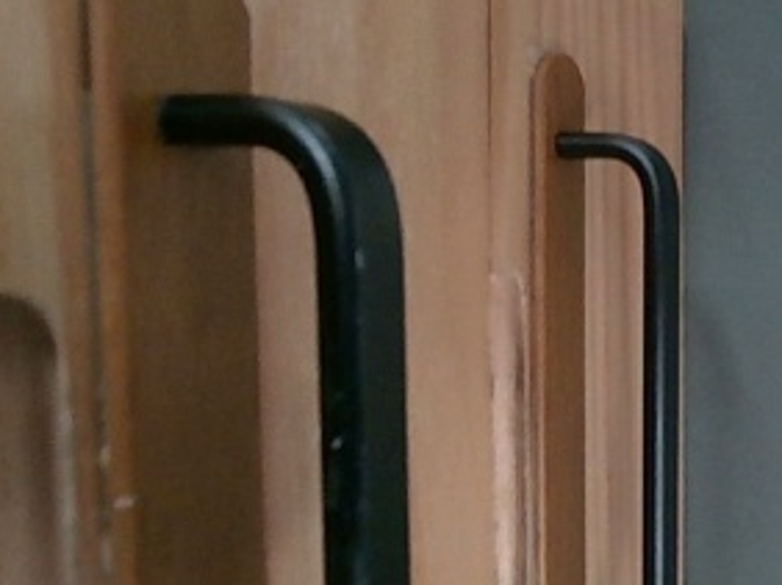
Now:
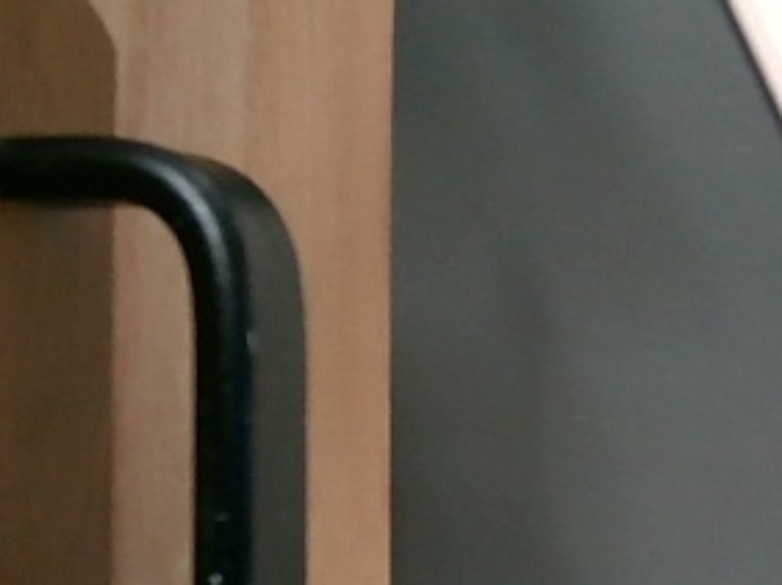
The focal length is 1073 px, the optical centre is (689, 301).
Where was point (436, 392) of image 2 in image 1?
[779, 298]
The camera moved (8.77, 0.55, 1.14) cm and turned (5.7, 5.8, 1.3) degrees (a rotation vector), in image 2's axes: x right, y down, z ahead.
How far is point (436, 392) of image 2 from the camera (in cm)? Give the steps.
Match in image 1: (779, 298)
Lens distortion: small
Corrected for the turn = (779, 298) rotated by (-5.7, -5.8, -1.3) degrees = (671, 404)
Shift in x = 671 - 436 = 235 px
Pixels from centre = 671 - 689 = -18 px
Depth = (focal length · move right - pixels from centre · move ahead) / shift = (1073 · 8.77 - (-18) · 1.14) / 235 = (9410.21 - (-20.52)) / 235 = 9430.73 / 235 = 40.1 cm
